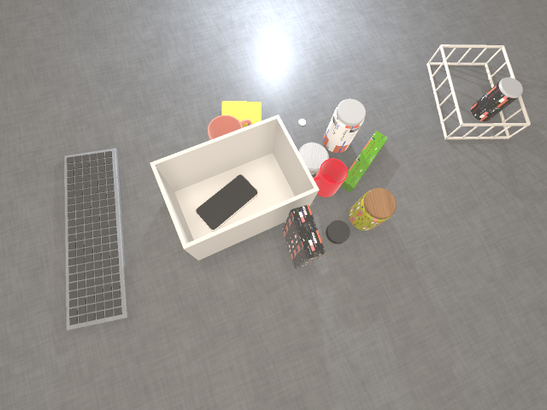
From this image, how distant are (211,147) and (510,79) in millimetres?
821

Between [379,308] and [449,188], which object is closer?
[379,308]

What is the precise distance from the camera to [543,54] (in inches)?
40.77

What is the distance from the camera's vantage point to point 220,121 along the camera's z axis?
791 mm

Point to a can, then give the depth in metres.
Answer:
[497,99], 0.850 metres

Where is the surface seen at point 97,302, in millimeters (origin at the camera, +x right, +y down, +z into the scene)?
(-400, 223, 705)

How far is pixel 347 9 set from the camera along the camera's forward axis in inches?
40.96

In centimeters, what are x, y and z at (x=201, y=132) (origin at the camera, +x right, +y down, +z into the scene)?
(-20.2, -20.2, 86.7)

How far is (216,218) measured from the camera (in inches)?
30.89

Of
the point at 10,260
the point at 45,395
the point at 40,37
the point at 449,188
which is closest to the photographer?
the point at 45,395

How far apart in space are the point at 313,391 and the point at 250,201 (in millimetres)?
467

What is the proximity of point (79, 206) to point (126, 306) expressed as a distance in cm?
27.5

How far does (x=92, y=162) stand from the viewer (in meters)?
0.802

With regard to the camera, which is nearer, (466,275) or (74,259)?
(74,259)

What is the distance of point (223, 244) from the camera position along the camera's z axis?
2.372 ft

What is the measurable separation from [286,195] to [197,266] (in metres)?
0.291

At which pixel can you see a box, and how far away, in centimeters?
[302, 237], 60.6 centimeters

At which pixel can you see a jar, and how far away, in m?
(373, 209), 0.700 m

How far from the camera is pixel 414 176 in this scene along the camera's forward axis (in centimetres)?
86.8

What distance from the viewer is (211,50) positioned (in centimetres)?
95.4
